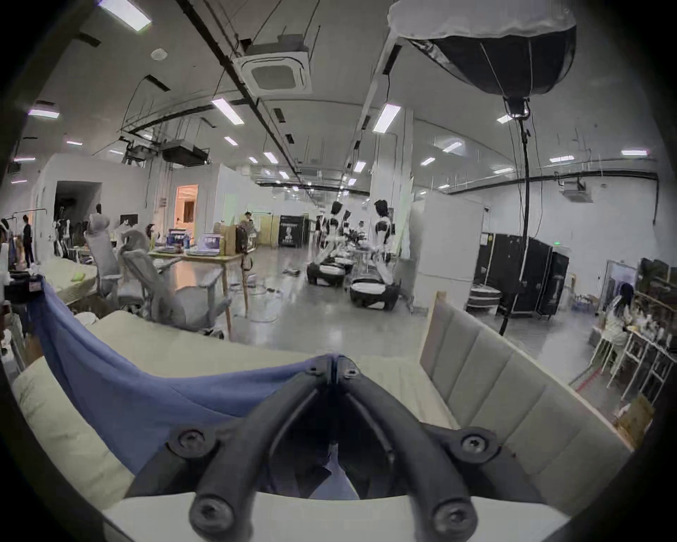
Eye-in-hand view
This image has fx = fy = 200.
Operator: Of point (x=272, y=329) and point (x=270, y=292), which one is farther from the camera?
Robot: point (x=270, y=292)
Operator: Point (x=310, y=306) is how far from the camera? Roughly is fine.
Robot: approx. 9 ft
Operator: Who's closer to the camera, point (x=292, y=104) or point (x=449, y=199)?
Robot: point (x=449, y=199)
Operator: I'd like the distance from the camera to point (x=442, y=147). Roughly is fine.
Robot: approx. 18 ft
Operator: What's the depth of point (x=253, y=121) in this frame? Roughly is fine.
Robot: approx. 16 ft
